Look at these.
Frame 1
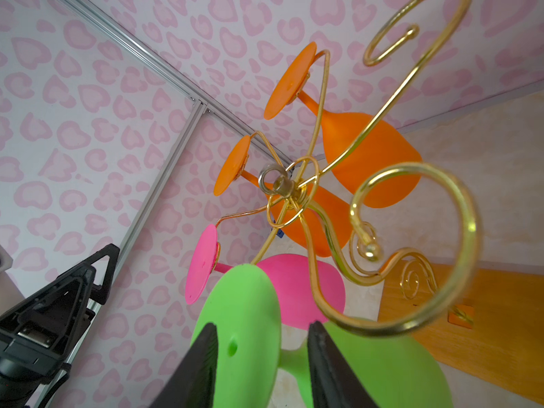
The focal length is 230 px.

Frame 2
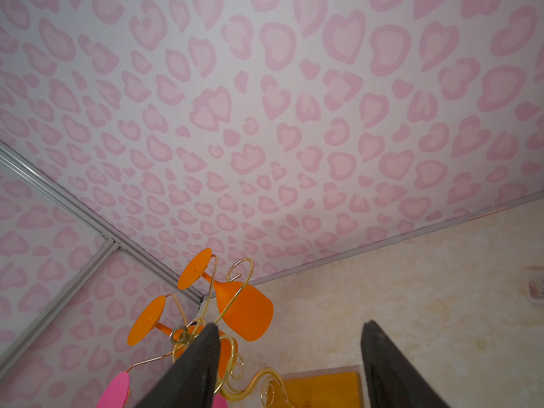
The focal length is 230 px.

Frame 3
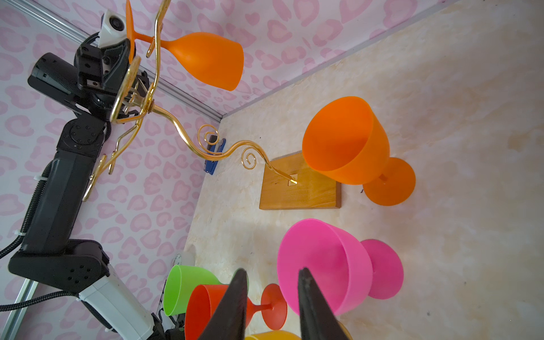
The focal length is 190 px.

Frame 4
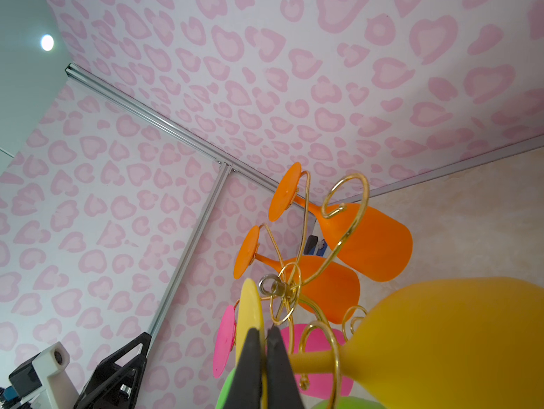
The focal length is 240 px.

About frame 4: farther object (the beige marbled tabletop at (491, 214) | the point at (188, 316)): The point at (188, 316).
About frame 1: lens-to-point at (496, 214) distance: 342mm.
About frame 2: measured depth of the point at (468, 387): 329mm.
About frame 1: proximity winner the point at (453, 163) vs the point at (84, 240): The point at (453, 163).
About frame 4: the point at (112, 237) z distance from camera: 700mm.
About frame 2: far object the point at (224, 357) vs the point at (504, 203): The point at (504, 203).
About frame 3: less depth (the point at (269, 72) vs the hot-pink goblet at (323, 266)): The hot-pink goblet at (323, 266).
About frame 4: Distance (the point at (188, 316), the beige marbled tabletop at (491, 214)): 793mm.
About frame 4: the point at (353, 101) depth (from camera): 487mm.
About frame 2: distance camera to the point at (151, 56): 488mm.
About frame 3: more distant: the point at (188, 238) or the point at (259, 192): The point at (188, 238).
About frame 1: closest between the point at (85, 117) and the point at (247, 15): The point at (247, 15).
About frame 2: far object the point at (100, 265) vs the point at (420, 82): The point at (100, 265).
